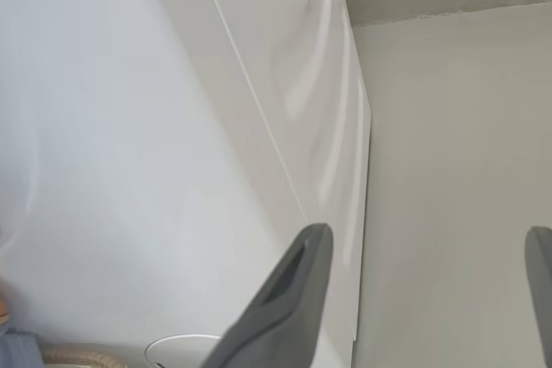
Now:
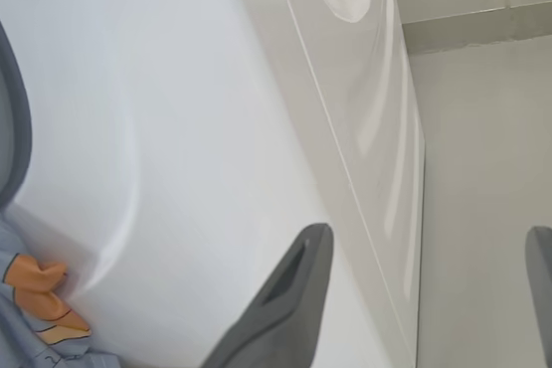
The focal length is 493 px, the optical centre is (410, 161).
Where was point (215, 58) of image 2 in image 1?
[109, 6]
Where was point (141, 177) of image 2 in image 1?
[41, 141]
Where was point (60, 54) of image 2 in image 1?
out of view
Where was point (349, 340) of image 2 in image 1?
hidden
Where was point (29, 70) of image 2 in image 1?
out of view
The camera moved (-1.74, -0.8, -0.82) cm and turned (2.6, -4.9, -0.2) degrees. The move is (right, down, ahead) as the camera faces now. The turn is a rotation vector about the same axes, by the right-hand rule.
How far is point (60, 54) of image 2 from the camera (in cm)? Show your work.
In image 1: out of view, so can't triangulate
Depth by eye: about 23.5 cm
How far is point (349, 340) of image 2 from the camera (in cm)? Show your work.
In image 1: hidden, so can't triangulate
Depth by eye: about 36.4 cm
